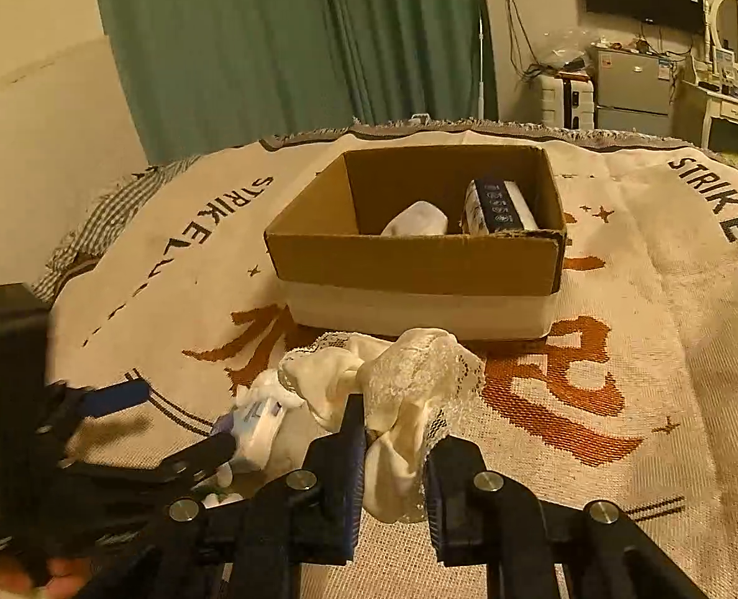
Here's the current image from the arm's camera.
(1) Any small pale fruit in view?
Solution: No.
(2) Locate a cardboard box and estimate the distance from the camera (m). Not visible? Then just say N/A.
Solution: (419,264), 0.248 m
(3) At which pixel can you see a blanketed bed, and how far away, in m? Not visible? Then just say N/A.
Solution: (704,388), 0.188 m
